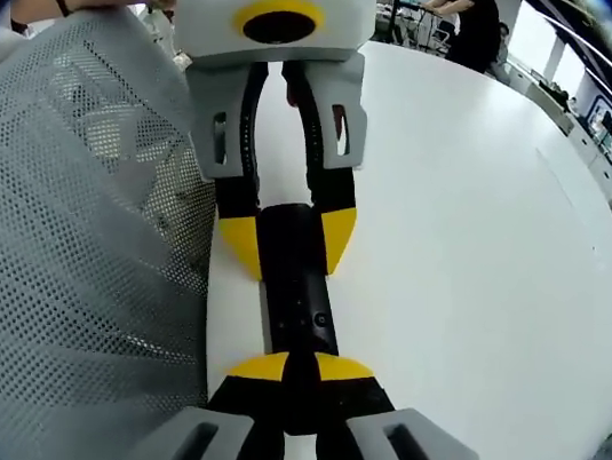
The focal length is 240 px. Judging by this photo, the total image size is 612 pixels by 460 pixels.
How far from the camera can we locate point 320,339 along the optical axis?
0.13 m

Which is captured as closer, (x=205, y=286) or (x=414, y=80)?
(x=205, y=286)

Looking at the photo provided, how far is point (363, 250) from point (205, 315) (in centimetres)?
12.7

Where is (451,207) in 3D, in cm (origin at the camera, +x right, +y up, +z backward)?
(14.0, 2.3, -20.1)

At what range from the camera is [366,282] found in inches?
6.36

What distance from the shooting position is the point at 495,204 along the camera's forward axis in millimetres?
209

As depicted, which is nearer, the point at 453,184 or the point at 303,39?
the point at 303,39

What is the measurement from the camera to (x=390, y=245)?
0.583ft

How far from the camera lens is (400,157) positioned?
23.2cm

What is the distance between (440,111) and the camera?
0.998 feet

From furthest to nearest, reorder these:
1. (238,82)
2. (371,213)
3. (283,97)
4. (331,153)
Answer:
(283,97)
(371,213)
(331,153)
(238,82)

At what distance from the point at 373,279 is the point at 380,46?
0.67 metres

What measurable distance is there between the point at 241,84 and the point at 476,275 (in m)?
0.22

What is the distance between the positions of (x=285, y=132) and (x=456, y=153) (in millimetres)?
211

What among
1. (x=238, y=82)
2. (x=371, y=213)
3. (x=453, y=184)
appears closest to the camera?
(x=238, y=82)

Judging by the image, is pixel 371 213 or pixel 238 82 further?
pixel 371 213

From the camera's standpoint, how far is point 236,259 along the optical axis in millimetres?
166

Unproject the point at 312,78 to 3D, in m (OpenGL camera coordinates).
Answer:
(0.004, 0.080, -0.108)

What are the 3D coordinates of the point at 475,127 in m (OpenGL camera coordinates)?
(0.277, 0.172, -0.294)

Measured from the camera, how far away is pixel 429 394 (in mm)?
118

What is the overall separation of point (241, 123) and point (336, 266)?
112 millimetres

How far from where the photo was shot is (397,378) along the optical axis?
12.6 centimetres

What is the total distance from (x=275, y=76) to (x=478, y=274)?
1.218 feet
